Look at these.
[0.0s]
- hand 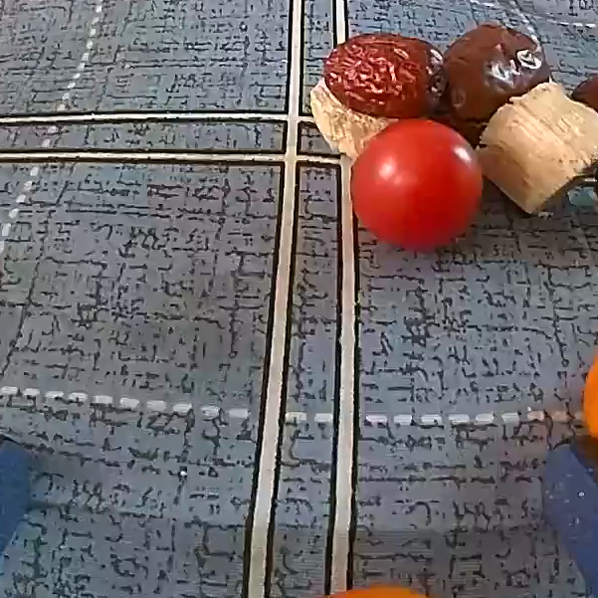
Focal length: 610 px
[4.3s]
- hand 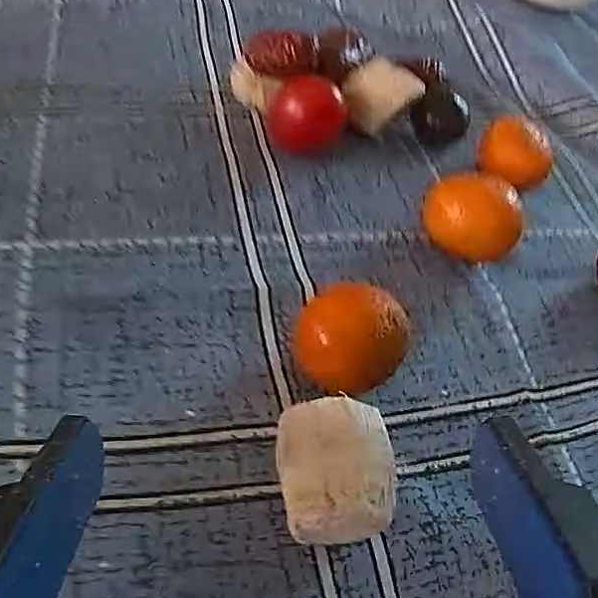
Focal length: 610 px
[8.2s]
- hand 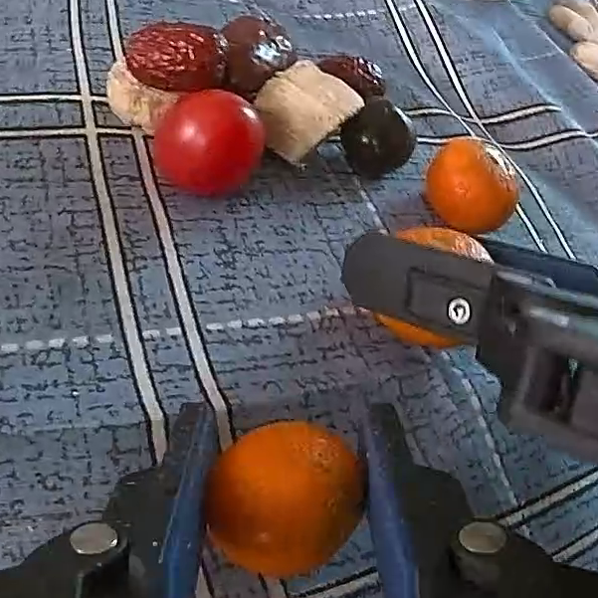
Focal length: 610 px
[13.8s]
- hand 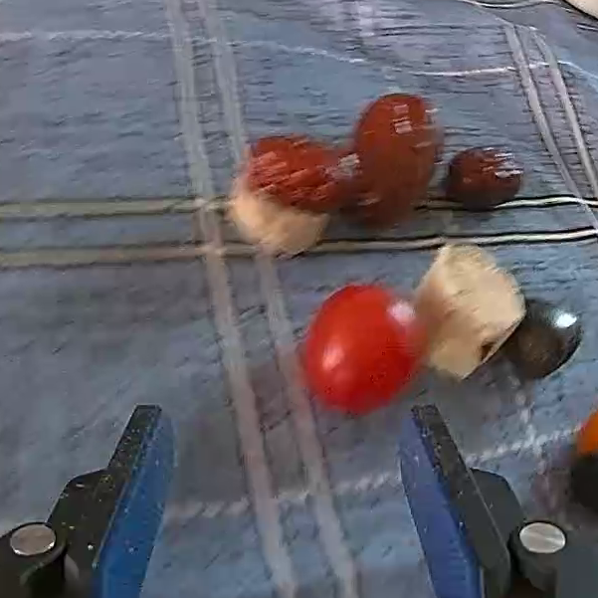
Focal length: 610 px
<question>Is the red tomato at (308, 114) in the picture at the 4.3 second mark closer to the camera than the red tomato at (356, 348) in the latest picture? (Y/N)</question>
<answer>N</answer>
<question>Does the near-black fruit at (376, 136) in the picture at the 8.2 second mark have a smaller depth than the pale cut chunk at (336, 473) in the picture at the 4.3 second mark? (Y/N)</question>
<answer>N</answer>
